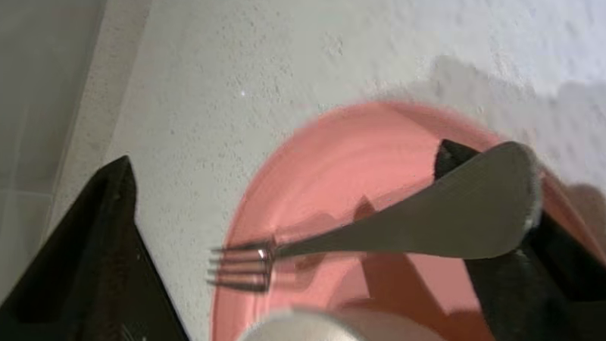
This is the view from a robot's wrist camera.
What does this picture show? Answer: It shows a close view of a gripper holding a metal fork over a pink plate on a light speckled surface.
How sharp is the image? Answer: Somewhat soft and blurry
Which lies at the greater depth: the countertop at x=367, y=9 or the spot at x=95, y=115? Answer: The spot at x=95, y=115
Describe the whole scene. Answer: A metal fork is held by a dark gripper above a round pink plate. The plate rests on a pale speckled surface, and a rounded white object is partly visible at the bottom edge. A greyish tiled area shows in the upper left corner.
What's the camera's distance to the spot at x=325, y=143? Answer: 23.7 centimeters
